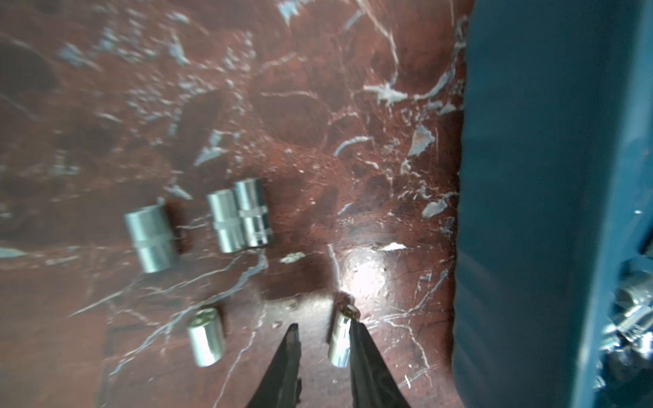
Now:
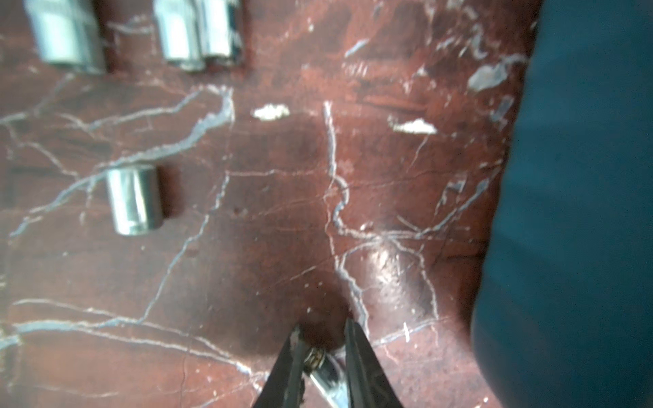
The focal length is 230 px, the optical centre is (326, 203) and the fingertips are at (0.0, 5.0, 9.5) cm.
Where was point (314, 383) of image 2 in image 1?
out of view
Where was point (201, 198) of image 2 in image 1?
[248, 321]
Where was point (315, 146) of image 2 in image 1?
[325, 272]
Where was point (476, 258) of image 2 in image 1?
[448, 321]
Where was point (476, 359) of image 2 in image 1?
[458, 394]
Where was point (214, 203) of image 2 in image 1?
[258, 323]
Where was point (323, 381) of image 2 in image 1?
out of view
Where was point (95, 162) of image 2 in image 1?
[171, 313]
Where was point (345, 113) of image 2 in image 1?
[342, 248]
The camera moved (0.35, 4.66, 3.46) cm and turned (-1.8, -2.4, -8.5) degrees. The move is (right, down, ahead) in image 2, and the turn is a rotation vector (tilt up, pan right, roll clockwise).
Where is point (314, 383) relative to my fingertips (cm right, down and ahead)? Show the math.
In image 1: out of view, so can't triangulate
Estimated depth ≈ 10.3 cm
Right of the camera ≈ -0.5 cm
Down from the camera ≈ 7.6 cm
From the fingertips = (right, down, depth) - fingertips = (-0.5, 7.6, 10.3) - (0.0, 5.0, 9.5) = (-0.5, 2.6, 0.8) cm
Between the fingers? no
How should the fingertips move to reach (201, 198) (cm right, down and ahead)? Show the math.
In image 1: (248, 321)
Lens distortion: small, but non-square pixels can throw off triangulation
Estimated depth ≈ 8.1 cm
Right of the camera = (x - centre x) × depth / focal length = (201 - 326) × 8.1 / 230 = -4.4 cm
Down from the camera = (y - centre y) × depth / focal length = (198 - 203) × 8.1 / 230 = -0.2 cm
From the fingertips = (right, down, depth) - fingertips = (-4.4, -0.2, 8.1) - (0.0, 5.0, 9.5) = (-4.4, -5.2, -1.4) cm
Between the fingers? no
